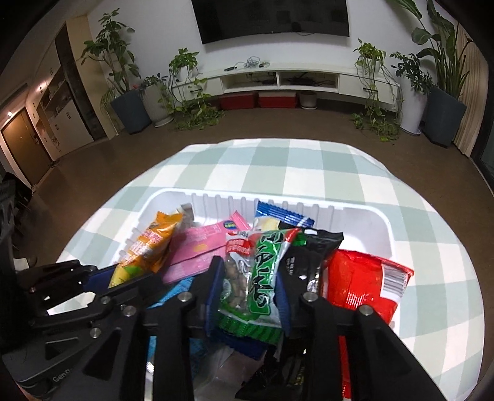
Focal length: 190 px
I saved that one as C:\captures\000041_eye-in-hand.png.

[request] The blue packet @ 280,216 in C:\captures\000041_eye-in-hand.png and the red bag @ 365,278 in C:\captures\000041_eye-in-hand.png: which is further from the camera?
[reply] Farther: the blue packet
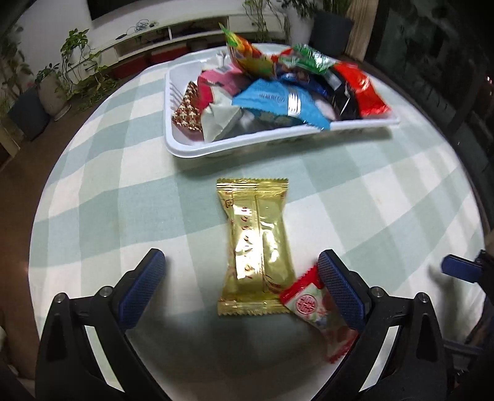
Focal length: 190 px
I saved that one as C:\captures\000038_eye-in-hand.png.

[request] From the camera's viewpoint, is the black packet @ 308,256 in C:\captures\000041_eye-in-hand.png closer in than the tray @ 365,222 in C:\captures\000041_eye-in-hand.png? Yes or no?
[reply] yes
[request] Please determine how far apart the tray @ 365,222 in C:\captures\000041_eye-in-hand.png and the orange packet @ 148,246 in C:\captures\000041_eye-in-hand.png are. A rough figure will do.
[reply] I get 0.19 metres.
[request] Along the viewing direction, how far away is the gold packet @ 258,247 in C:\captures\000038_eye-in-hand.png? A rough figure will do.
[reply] That's 0.12 metres.
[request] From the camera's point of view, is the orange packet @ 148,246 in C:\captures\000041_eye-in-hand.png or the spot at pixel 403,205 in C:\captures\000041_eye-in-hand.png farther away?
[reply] That's the spot at pixel 403,205 in C:\captures\000041_eye-in-hand.png.
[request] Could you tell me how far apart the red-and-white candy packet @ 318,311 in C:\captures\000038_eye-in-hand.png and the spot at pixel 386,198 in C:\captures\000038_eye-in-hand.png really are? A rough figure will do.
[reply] About 0.13 metres apart.
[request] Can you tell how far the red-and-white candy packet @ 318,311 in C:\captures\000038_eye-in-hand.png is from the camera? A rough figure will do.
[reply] The depth is 0.10 metres.
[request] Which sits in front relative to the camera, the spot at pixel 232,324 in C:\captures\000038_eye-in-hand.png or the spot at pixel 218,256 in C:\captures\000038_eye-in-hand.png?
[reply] Going with the spot at pixel 232,324 in C:\captures\000038_eye-in-hand.png.
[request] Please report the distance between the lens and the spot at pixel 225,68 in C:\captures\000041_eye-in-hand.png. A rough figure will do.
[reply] Estimated at 1.39 metres.
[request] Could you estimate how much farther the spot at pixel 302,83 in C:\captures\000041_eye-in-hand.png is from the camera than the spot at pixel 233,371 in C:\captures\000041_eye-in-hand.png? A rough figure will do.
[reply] Approximately 1.18 metres.
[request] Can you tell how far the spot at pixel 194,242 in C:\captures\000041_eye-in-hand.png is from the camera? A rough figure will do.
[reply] Close to 0.16 metres.
